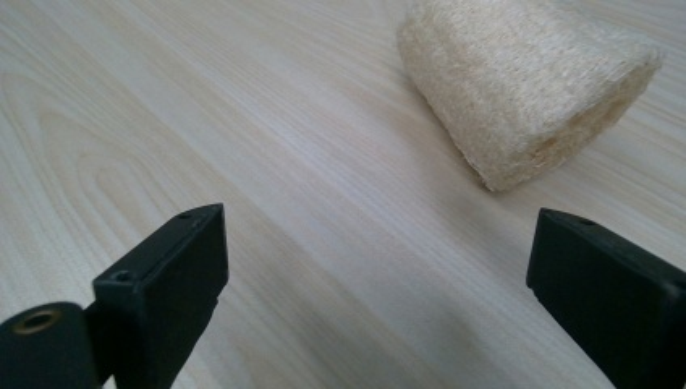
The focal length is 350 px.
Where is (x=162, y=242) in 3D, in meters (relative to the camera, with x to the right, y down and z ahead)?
(-0.035, 0.009, 0.069)

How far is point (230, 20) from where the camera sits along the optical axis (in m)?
0.207

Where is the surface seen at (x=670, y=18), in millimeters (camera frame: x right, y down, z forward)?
(192, -102, 205)

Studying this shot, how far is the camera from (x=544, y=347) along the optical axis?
0.118 m

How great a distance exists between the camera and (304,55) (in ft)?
0.625

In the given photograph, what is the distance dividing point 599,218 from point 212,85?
18.7 cm

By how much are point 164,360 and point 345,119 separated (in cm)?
12.8

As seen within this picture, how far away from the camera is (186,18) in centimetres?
20.9

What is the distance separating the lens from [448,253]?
0.441 feet

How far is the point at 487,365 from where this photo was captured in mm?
115

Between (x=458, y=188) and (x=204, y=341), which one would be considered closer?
(x=204, y=341)

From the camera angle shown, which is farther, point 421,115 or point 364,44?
point 364,44

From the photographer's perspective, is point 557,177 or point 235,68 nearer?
point 557,177

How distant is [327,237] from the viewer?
138 millimetres

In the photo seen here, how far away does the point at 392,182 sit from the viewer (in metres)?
0.150

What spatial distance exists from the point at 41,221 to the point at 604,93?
206 mm

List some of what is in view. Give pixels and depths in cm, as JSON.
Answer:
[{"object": "loofah sponge", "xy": [526, 85], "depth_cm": 10.6}]

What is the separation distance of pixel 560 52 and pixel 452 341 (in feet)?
0.319
